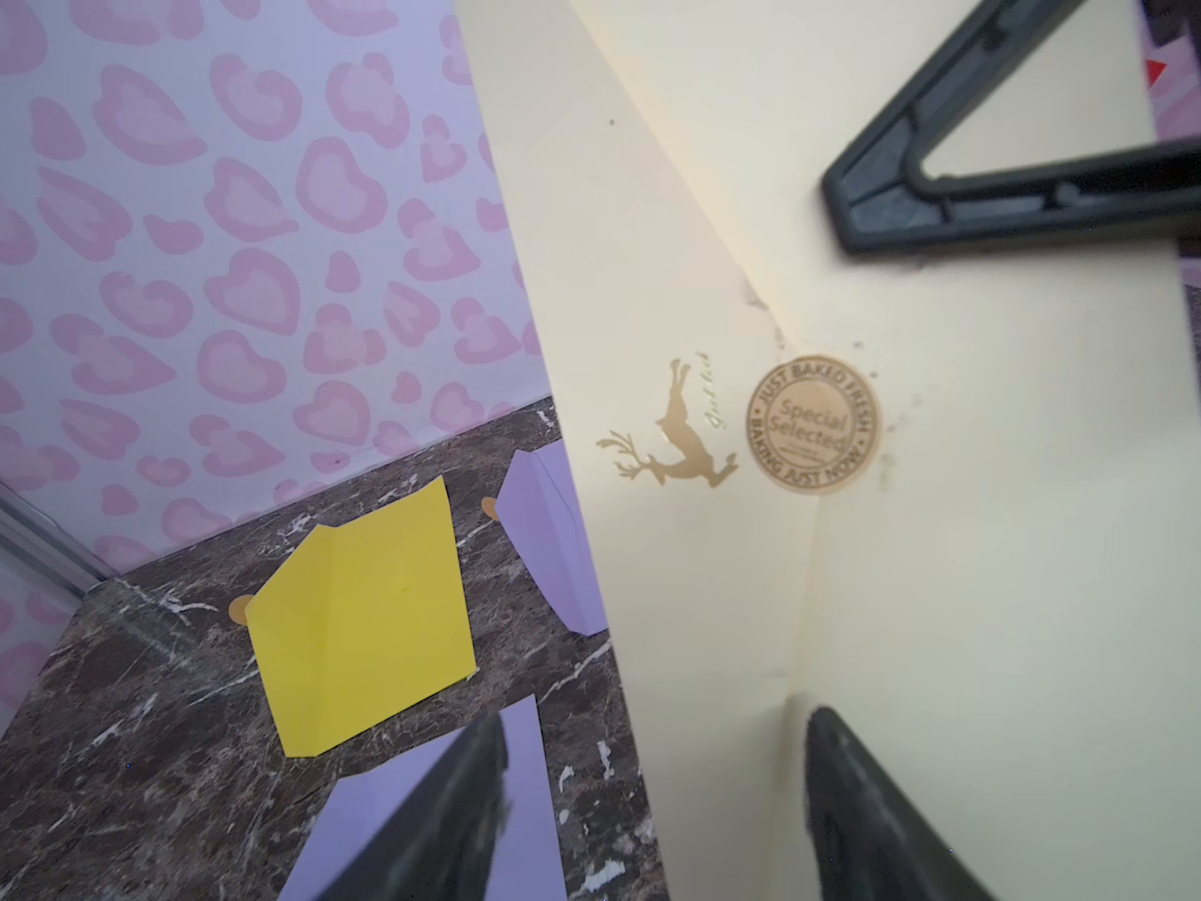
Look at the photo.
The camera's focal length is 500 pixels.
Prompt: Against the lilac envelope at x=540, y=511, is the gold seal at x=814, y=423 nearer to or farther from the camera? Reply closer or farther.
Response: closer

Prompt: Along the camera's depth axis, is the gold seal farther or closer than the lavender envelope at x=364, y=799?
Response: closer

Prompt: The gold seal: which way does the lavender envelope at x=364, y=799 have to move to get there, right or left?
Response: right

